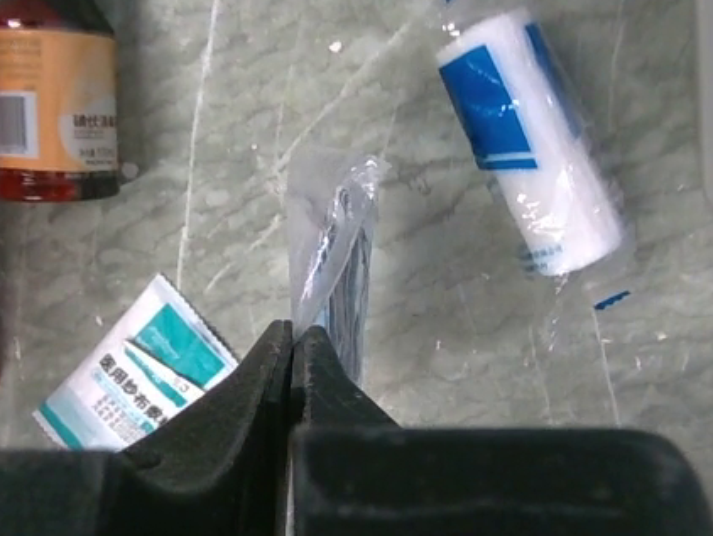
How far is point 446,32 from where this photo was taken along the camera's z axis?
0.747ft

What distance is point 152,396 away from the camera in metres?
0.28

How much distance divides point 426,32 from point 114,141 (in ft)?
0.40

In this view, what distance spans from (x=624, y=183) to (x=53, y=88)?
19.7cm

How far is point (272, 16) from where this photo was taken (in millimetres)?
240

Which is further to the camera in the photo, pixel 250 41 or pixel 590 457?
pixel 250 41

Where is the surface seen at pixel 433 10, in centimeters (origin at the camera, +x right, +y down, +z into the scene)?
(2.6, -8.8, 22.7)

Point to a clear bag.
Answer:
(337, 235)

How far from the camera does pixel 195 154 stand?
0.26 metres

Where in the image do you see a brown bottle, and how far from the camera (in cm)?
[49,68], 22.1 cm

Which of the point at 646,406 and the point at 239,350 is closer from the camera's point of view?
the point at 646,406

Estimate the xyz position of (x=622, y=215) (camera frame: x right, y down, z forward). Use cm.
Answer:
(8.0, -1.6, 20.3)

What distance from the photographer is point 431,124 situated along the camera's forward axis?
23.5cm

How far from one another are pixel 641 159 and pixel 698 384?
80 millimetres

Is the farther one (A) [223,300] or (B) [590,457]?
(A) [223,300]

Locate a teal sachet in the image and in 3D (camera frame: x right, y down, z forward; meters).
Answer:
(136,364), at (-0.095, 0.042, 0.283)

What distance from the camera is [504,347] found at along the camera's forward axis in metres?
0.25

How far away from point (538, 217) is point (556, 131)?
0.03 metres

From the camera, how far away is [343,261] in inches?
6.73

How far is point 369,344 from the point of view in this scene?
25.8 cm

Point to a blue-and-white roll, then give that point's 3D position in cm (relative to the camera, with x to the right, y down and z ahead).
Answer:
(522, 136), at (4.9, -3.9, 19.9)
